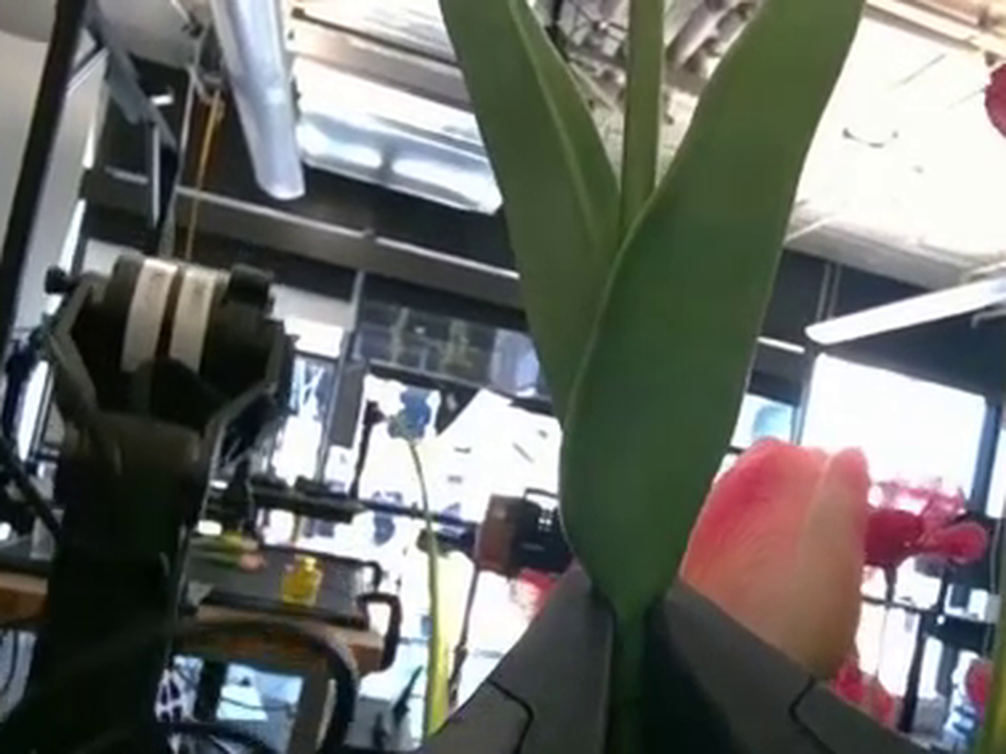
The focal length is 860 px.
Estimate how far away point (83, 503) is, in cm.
31.1
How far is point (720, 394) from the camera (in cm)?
10.0
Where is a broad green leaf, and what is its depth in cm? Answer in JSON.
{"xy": [656, 396], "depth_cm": 10.0}
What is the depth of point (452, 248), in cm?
476.5
